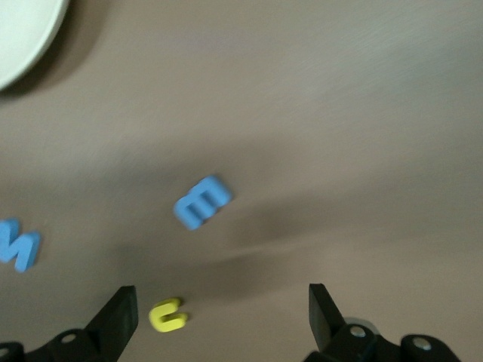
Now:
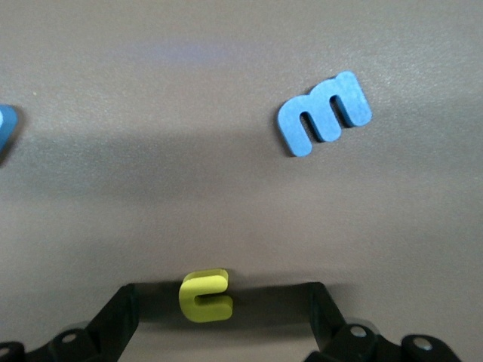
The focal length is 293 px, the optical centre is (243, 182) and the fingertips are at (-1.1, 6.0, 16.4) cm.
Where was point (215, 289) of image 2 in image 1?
[169, 311]
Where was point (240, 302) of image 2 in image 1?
[190, 315]
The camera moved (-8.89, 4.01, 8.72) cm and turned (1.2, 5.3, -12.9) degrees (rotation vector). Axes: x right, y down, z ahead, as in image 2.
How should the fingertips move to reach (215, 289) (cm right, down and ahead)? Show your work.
Match in image 1: (169, 311)
Lens distortion: small
Without the rotation = (169, 311) rotated by (-1.2, -5.3, 12.9) degrees = (110, 299)
Parallax in x = 110 - 215 = -105 px
Pixels from centre = 110 - 243 = -133 px
Depth = (focal length * move right - pixels from centre * move ahead) / parallax = (293 * (-8.89) - (-133) * 8.72) / (-105) = (-2604.77 - (-1159.76)) / (-105) = -1445.01 / (-105) = 13.8 cm
Right of the camera = (x - centre x) * depth / focal length = (215 - 243) * 13.8 / 293 = -1.3 cm
Down from the camera = (y - centre y) * depth / focal length = (289 - 182) * 13.8 / 293 = 5.0 cm
From the fingertips = (right, down, depth) - fingertips = (-1.3, 5.0, 13.8) - (-1.1, 6.0, 16.4) = (-0.2, -1.0, -2.6) cm
Is that point where the fingertips would close? maybe
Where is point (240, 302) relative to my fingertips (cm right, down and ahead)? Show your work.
Match in image 1: (190, 315)
Lens distortion: small
Without the rotation = (190, 315) rotated by (-1.2, -5.3, 12.9) degrees = (131, 307)
Parallax in x = 131 - 240 = -109 px
Pixels from centre = 131 - 243 = -112 px
Depth = (focal length * move right - pixels from centre * move ahead) / parallax = (293 * (-8.89) - (-112) * 8.72) / (-109) = (-2604.77 - (-976.64)) / (-109) = -1628.13 / (-109) = 14.9 cm
Right of the camera = (x - centre x) * depth / focal length = (240 - 243) * 14.9 / 293 = -0.2 cm
Down from the camera = (y - centre y) * depth / focal length = (302 - 182) * 14.9 / 293 = 6.1 cm
From the fingertips = (right, down, depth) - fingertips = (-0.2, 6.1, 14.9) - (-1.1, 6.0, 16.4) = (0.9, 0.1, -1.5) cm
Is that point where the fingertips would close? yes
